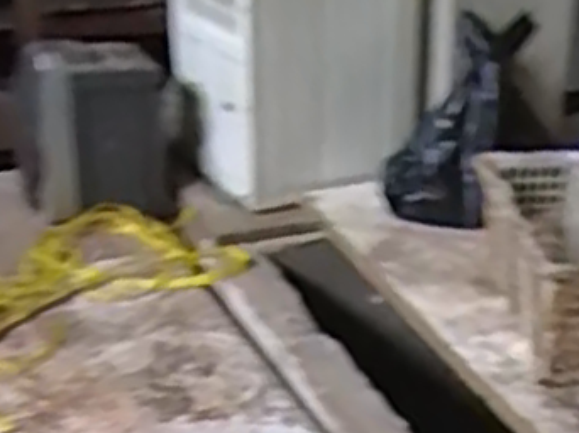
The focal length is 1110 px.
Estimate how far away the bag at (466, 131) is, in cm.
166.3
